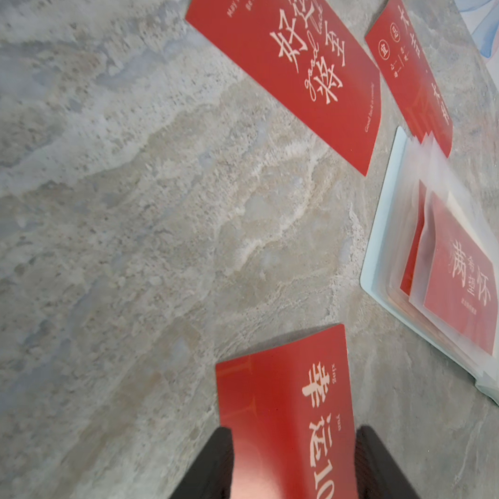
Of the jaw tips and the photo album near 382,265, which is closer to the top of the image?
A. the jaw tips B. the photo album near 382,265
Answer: B
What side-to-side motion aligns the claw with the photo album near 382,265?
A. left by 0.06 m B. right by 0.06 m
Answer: B
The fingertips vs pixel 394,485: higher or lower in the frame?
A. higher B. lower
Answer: A
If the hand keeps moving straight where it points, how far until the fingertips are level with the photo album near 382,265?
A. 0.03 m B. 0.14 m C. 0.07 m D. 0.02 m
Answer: B
